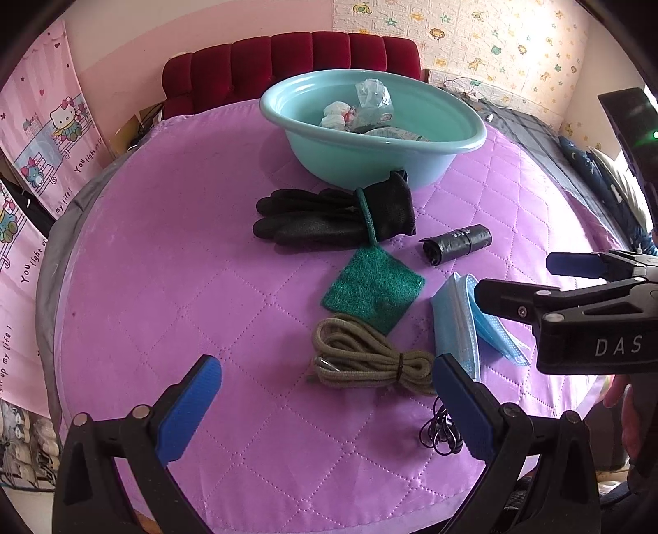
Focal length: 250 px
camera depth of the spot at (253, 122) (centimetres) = 36.8
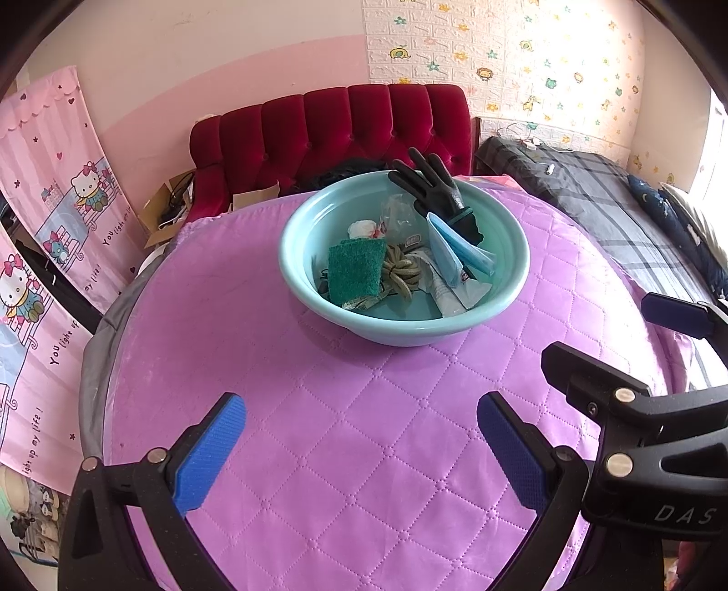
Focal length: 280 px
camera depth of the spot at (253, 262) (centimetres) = 40.7
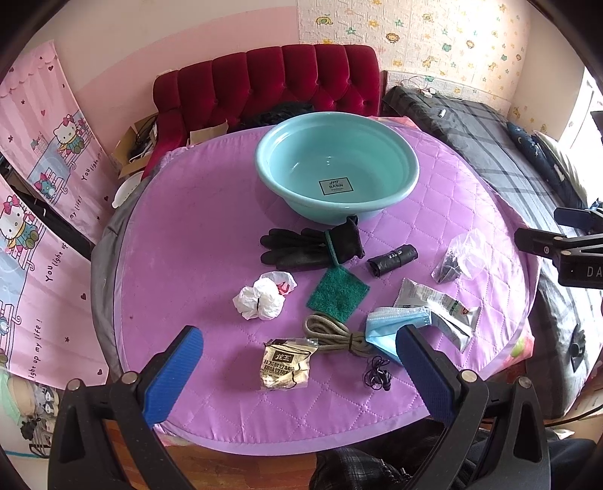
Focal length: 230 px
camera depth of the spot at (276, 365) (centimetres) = 25.9
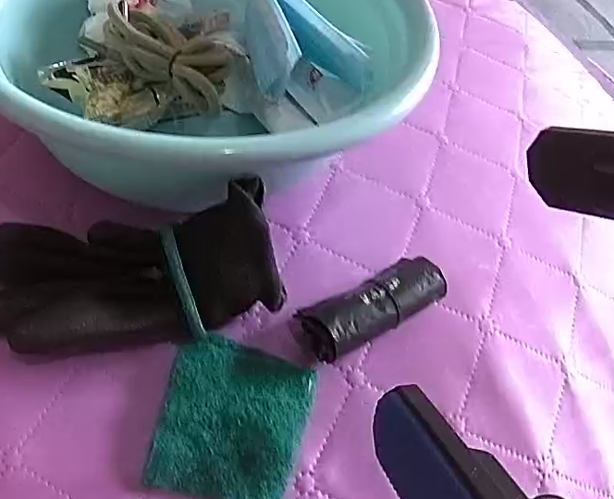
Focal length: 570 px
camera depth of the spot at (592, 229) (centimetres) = 36.6
